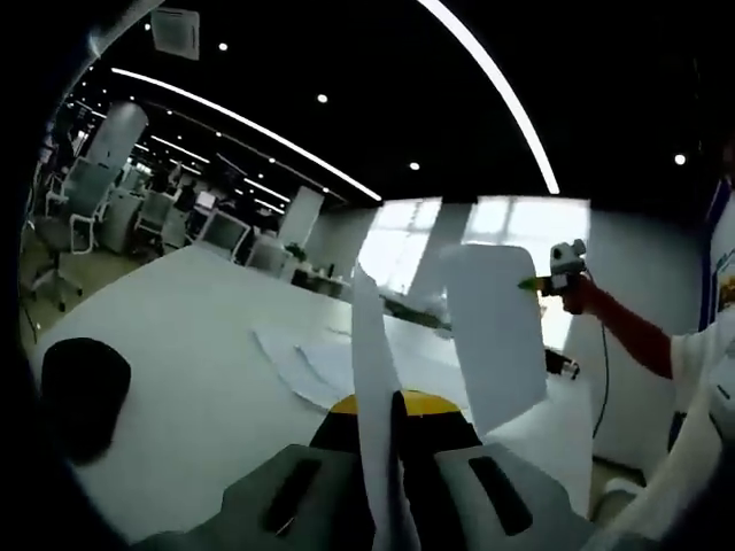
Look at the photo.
**Between the spot at pixel (x=292, y=374) and the spot at pixel (x=227, y=163), how far is it?
(A) 11.17 meters
(B) 2.94 meters
(C) 5.73 meters
(D) 21.79 meters**
B

**Report the point-to-point distance between the spot at pixel (x=314, y=211) and the spot at pixel (x=260, y=463).
(A) 6.36 meters
(B) 26.52 meters
(C) 12.99 meters
(D) 54.13 meters**
A

**What's the depth to the spot at pixel (x=487, y=239)?
(A) 1.65 meters
(B) 5.78 meters
(C) 10.80 meters
(D) 3.09 meters**
D

**How far back from the lens is the spot at pixel (x=227, y=163)?
(A) 2.12 meters
(B) 3.84 meters**
A

